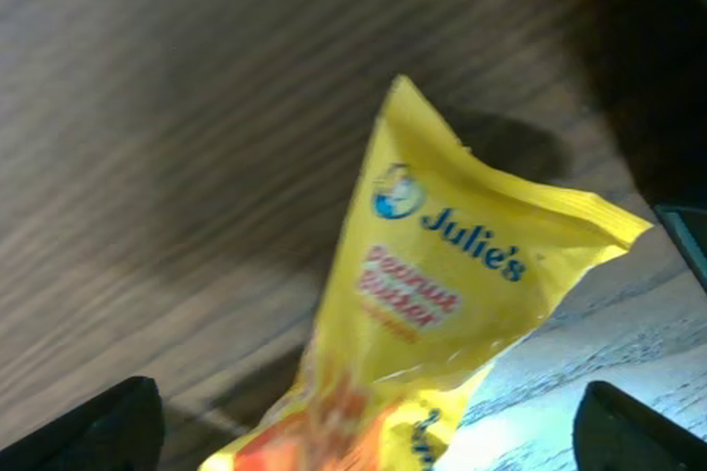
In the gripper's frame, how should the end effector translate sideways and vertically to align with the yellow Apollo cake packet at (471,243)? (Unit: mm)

Move 23 millimeters right and 23 millimeters up.

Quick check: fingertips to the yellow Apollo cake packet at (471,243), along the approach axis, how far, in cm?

2.3 centimeters or so.

